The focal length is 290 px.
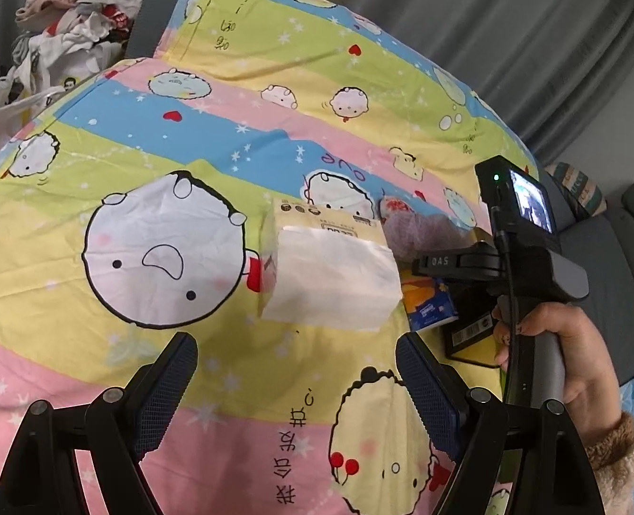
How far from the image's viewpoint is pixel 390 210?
35.8 centimetres

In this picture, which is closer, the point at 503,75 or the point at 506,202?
the point at 506,202

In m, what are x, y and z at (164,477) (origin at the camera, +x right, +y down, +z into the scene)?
(-0.096, 0.145, 0.131)

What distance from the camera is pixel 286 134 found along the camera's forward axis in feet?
1.260

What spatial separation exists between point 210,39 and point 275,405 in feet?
1.803

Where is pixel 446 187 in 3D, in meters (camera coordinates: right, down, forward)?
(0.279, -0.148, 0.571)

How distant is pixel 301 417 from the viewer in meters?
0.202

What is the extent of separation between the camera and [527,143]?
3.465 feet

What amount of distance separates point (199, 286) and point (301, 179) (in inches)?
7.70

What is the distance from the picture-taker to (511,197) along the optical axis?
171 mm

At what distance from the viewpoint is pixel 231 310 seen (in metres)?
0.227

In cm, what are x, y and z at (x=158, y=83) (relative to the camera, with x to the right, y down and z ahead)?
(-22.8, -25.7, 32.7)

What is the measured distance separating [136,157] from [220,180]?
0.319ft

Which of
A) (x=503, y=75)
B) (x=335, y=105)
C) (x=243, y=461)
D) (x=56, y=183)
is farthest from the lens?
(x=503, y=75)

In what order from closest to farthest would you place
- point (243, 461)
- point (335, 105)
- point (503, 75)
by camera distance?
point (243, 461), point (335, 105), point (503, 75)

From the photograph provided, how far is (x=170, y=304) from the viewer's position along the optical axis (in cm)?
20.3

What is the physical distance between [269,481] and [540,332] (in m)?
0.212

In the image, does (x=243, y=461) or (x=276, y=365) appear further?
(x=276, y=365)

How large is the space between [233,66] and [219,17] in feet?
0.335

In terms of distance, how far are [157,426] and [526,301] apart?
0.218 m

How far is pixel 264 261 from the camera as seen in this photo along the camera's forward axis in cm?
24.9

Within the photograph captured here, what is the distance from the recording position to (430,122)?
1.785ft

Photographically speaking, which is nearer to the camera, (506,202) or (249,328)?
(506,202)
